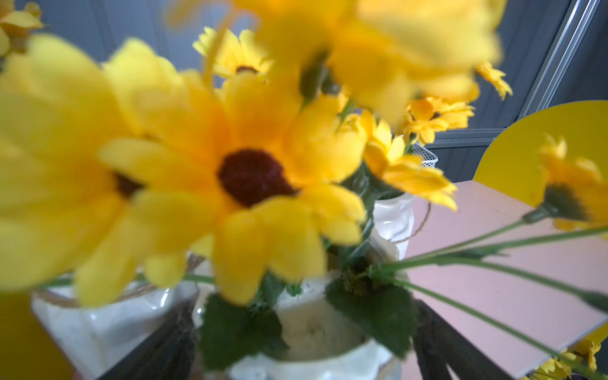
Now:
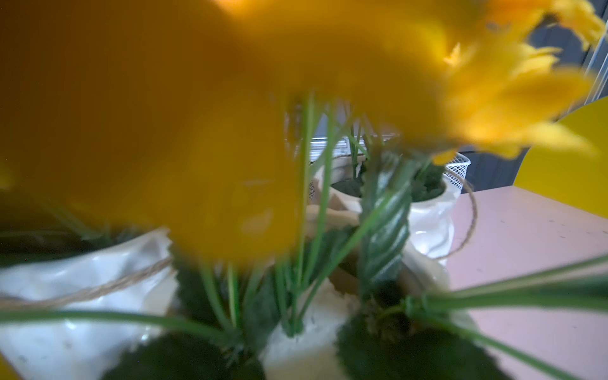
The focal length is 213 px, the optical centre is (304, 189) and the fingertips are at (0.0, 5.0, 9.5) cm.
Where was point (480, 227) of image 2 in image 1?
[435, 218]
